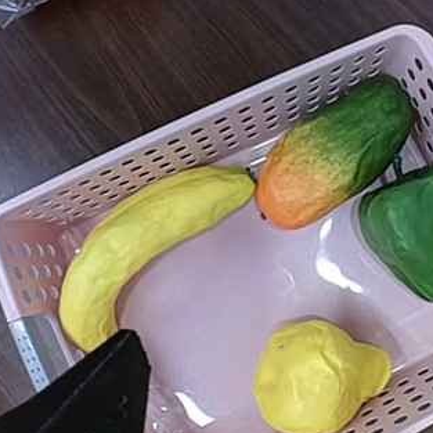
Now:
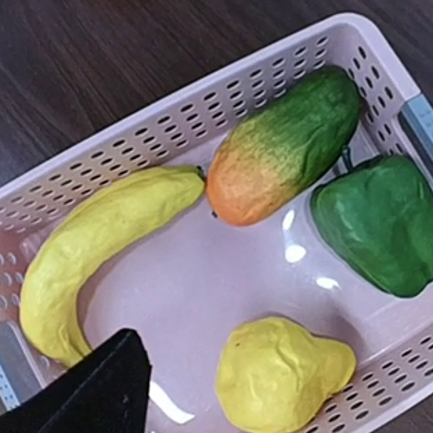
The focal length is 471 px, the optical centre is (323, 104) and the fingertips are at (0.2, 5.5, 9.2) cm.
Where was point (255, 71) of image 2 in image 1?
[313, 77]
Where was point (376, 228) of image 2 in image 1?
[426, 238]
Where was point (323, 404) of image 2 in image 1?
[359, 408]
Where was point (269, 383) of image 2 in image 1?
[312, 386]
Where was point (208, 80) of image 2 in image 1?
[268, 84]
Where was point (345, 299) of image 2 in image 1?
[384, 305]
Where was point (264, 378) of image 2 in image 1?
[308, 381]
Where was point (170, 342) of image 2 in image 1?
[209, 342]
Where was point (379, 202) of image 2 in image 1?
[430, 212]
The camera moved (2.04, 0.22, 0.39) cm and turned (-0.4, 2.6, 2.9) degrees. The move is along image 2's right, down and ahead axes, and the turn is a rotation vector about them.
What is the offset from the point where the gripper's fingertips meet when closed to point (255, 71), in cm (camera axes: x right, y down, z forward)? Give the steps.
Match in image 1: (313, 77)
Lens distortion: small
Corrected for the turn = (313, 77) rotated by (0.4, -2.6, -2.9) degrees = (290, 75)
Shift in x = 290 - 255 = 35 px
Pixels from centre = 290 - 323 = -33 px
Depth = (focal length × move right - pixels from centre × move ahead) / shift = (471 × 2.04 - (-33) × 0.39) / 35 = (960.84 - (-12.87)) / 35 = 973.71 / 35 = 27.8 cm
Right of the camera = (x - centre x) × depth / focal length = (255 - 323) × 27.8 / 471 = -4.0 cm
Down from the camera = (y - centre y) × depth / focal length = (71 - 104) × 27.8 / 471 = -1.9 cm
Offset = (right, down, depth) - fingertips = (-4.0, -1.9, 27.8) - (0.2, 5.5, 9.2) = (-4.2, -7.4, 18.6) cm
Would closing now pinch that exact spot? no
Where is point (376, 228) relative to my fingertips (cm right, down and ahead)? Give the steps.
Match in image 1: (426, 238)
Lens distortion: too large to triangulate
Depth ≈ 25.0 cm
Right of the camera ≈ 2.9 cm
Down from the camera ≈ 6.8 cm
Offset = (right, down, depth) - fingertips = (2.9, 6.8, 25.0) - (0.2, 5.5, 9.2) = (2.7, 1.3, 15.8) cm
Would closing now pinch that exact spot? no
